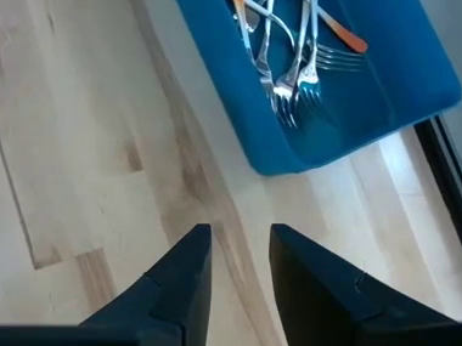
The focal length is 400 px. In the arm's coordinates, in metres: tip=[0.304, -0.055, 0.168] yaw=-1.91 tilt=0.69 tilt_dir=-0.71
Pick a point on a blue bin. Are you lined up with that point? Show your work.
Blue bin: at (396, 71)
Where the gripper would land if lowered straight down: (153, 271)
Gap right in the picture ≈ 0.216 m
Gap up in the picture ≈ 0.184 m
Picture right, in the arm's axes = (cos(yaw), sin(yaw)) = (cos(-1.91), sin(-1.91)) = (-0.333, -0.943)
Picture up, in the arm's axes = (-sin(yaw), cos(yaw)) = (0.943, -0.333)
Move = gap right × picture right + gap up × picture up = 0.216 × (-0.333, -0.943) + 0.184 × (0.943, -0.333) = (0.102, -0.265) m
Goal = tip + move = (0.304, -0.055) + (0.102, -0.265) = (0.406, -0.320) m
Length of the move = √(0.102² + (-0.265)²) = 0.284 m
Lined up (within 0.02 m)? 0.284 ≥ 0.02, so no
